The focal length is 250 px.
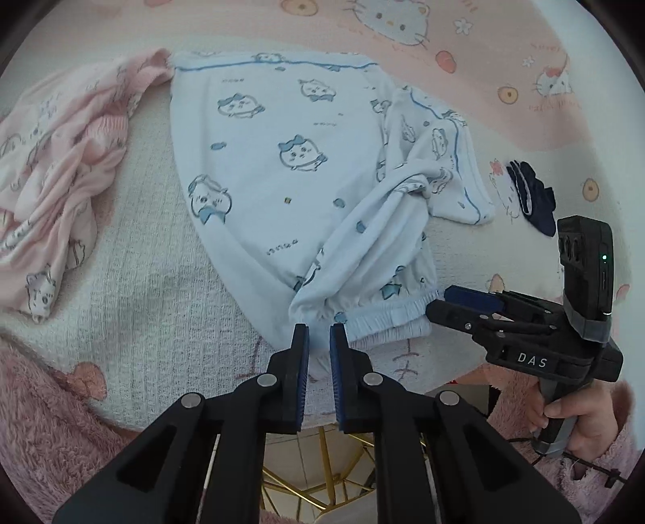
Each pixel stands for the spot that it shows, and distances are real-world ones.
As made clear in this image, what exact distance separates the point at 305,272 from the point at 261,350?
0.059 meters

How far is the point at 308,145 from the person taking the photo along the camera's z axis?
19.7cm

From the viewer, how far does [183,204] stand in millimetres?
151

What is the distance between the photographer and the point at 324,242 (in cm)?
17.6

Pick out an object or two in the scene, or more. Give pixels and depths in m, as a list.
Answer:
- pale blue cartoon-print cotton trousers (306, 169): 0.191 m

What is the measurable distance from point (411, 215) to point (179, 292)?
17.5cm

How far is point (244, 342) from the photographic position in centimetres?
14.7

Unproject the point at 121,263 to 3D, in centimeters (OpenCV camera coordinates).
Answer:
(-12.7, -0.3, 12.7)

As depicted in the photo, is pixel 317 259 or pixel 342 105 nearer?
pixel 317 259

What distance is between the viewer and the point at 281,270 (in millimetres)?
161

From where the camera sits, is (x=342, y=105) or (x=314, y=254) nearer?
(x=314, y=254)

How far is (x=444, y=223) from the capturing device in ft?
0.772

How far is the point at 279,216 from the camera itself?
0.569 feet

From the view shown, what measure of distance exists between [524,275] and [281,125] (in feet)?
1.324

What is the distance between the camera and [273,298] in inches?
5.98

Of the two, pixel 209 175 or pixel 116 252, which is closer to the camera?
pixel 116 252

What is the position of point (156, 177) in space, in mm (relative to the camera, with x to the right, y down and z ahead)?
(-117, -67, 147)

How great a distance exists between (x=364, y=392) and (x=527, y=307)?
0.167 m
